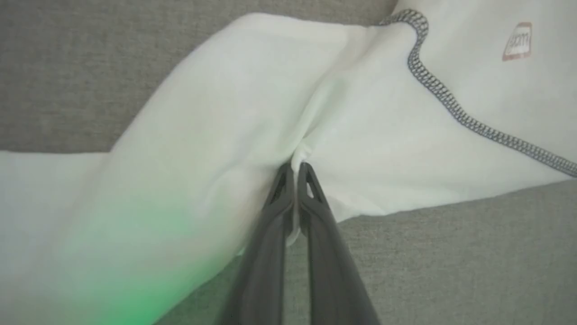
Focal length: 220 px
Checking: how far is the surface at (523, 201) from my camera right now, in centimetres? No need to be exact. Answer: 14
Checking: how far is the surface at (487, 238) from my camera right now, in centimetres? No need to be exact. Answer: 13
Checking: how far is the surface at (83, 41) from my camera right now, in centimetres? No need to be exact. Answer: 9
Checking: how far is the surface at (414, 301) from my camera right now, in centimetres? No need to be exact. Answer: 12
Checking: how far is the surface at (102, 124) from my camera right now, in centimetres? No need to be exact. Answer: 9
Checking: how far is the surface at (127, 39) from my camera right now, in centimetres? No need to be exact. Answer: 10
